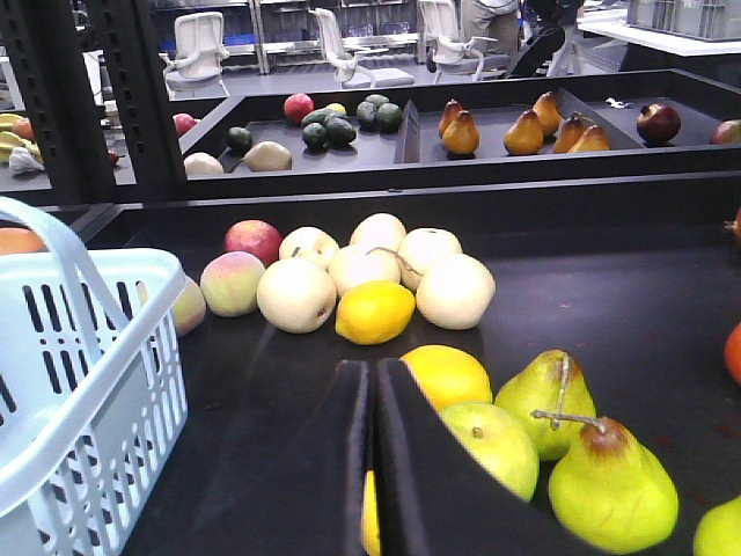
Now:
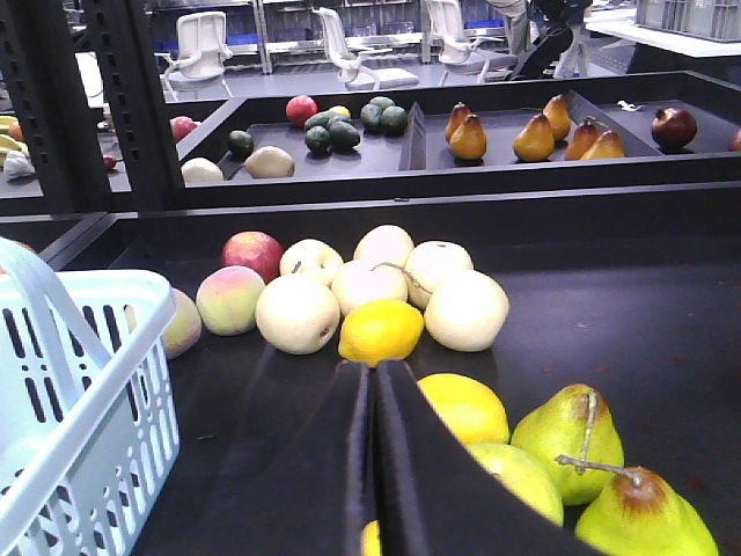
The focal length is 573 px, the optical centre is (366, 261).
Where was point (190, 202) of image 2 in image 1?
[193, 193]
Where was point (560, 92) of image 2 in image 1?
[550, 89]
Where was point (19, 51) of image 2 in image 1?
[28, 48]
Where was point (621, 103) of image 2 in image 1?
[609, 100]
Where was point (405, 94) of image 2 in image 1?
[400, 92]
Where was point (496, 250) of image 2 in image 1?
[484, 237]
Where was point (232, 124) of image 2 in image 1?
[231, 121]
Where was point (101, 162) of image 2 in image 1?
[106, 156]
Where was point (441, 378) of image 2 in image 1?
[430, 349]
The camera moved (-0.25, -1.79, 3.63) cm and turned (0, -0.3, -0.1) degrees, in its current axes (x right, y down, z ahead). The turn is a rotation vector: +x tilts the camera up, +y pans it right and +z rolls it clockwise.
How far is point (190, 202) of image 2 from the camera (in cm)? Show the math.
Same point in image 1: (193, 193)
Lens distortion: small
With the camera's turn undone = (193, 193) rotated by (0, 0.3, 0.1) degrees = (196, 193)
Disparity in y = 193 - 202 = -9 px, too small to triangulate
Estimated depth: about 89.6 cm
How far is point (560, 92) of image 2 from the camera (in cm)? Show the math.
Same point in image 1: (550, 89)
Lens distortion: small
With the camera's turn undone = (550, 89) rotated by (0, 0.3, 0.1) degrees = (554, 89)
Disparity in x = 554 - 560 = -6 px, too small to triangulate
Estimated depth: about 150.3 cm
